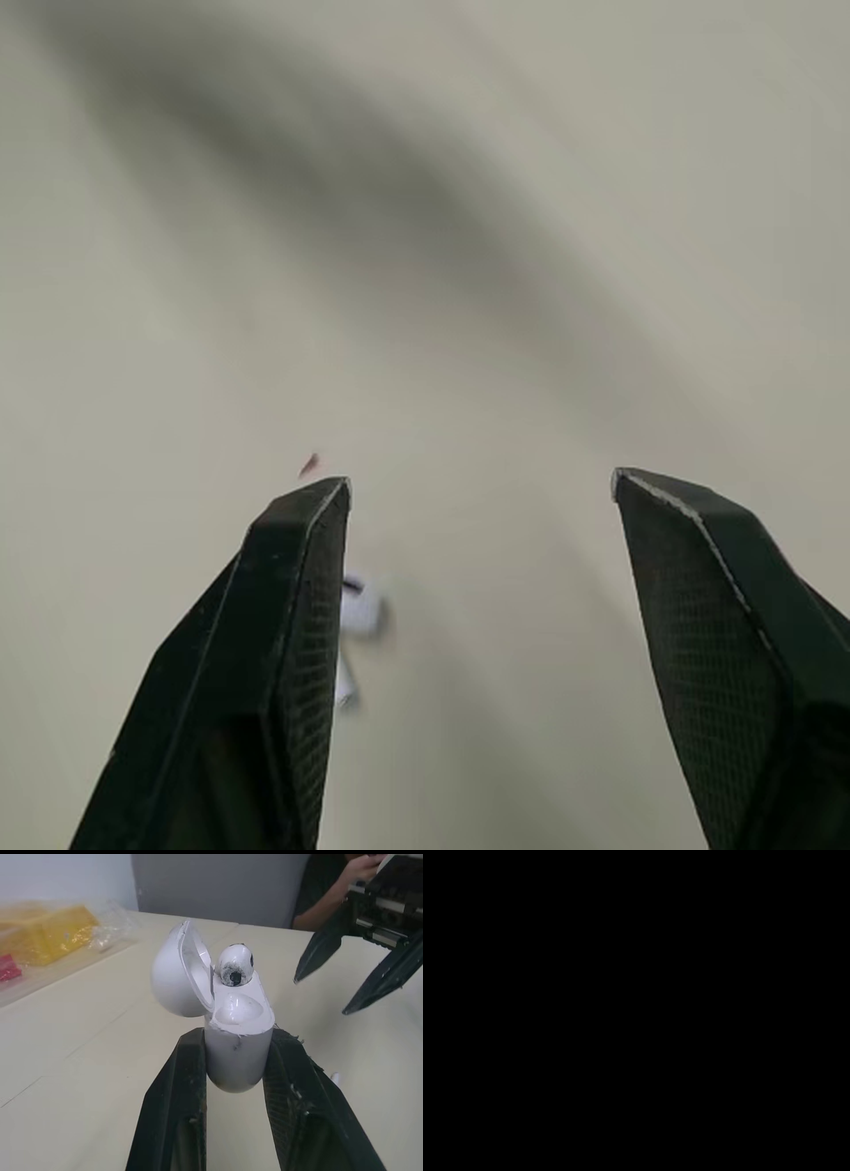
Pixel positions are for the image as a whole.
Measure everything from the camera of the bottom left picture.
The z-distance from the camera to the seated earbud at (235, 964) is eighty-four millimetres.
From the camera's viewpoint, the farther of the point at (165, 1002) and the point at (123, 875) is the point at (123, 875).
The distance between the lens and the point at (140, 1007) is three hundred thirty-six millimetres.
